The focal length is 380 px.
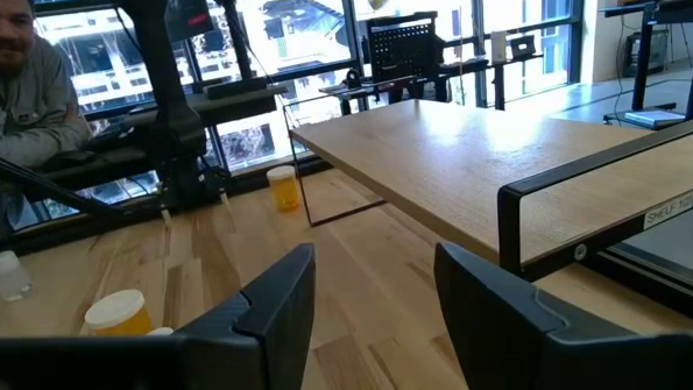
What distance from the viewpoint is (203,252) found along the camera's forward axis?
1.778 ft

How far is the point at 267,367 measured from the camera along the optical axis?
0.06 metres

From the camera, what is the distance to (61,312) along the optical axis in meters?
0.45

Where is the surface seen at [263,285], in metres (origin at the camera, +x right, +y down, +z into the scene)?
(-0.017, 0.018, 0.077)

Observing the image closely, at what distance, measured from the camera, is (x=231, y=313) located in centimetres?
6.6

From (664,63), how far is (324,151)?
465.7 cm

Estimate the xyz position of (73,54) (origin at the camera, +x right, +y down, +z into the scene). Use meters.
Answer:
(-1.964, -1.015, 2.698)

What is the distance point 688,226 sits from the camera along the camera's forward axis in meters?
0.39

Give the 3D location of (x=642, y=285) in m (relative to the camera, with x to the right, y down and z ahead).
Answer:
(0.261, 0.080, 0.332)

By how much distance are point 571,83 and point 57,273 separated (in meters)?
4.96

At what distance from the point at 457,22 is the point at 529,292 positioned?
13.420ft

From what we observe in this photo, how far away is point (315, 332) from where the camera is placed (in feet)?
1.15

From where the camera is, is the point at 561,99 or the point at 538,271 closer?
the point at 538,271

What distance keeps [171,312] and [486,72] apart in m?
3.73

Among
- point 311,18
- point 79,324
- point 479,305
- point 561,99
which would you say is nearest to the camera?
point 479,305

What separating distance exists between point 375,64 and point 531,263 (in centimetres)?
232.9

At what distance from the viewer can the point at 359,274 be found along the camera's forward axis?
427 millimetres

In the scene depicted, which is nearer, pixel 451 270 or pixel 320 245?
pixel 451 270

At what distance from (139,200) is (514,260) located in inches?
28.99

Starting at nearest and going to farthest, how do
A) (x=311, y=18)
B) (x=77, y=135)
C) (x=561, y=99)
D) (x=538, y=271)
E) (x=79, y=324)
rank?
(x=538, y=271) → (x=79, y=324) → (x=77, y=135) → (x=311, y=18) → (x=561, y=99)

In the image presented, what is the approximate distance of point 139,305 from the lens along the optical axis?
327 mm

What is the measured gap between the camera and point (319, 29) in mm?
3374
